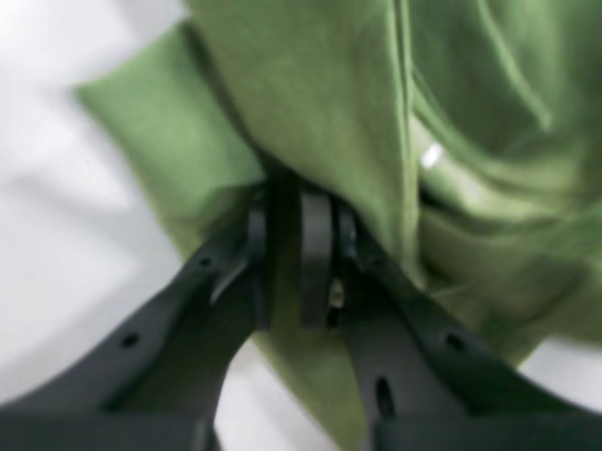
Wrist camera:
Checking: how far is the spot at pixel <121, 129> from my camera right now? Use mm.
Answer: 107
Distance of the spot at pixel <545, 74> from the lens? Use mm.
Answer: 132
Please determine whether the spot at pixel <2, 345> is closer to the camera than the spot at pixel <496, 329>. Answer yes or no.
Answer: Yes.
